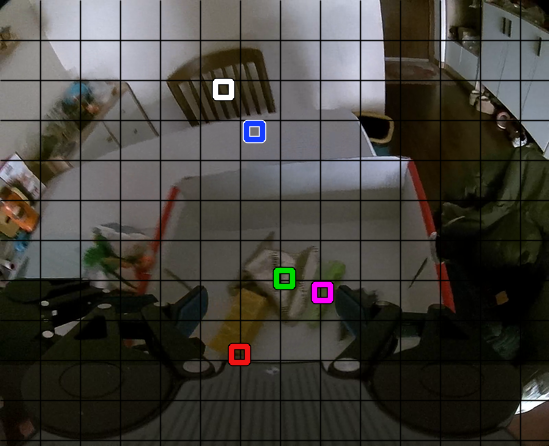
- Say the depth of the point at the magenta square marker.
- Approximately 10.7 in.
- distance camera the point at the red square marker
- Approximately 10.0 in.
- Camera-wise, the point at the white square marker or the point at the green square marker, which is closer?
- The point at the green square marker.
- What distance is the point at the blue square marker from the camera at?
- Approximately 19.3 in.
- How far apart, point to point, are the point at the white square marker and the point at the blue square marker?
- Approximately 28.5 in.
